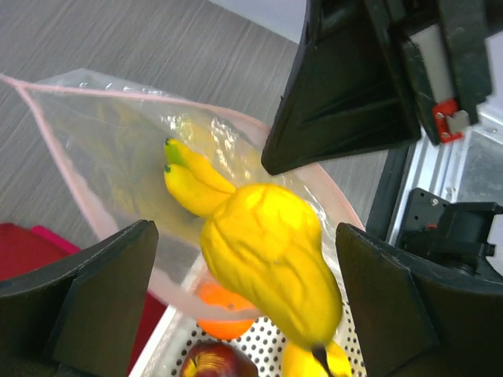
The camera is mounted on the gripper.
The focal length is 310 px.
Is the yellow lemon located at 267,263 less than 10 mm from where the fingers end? no
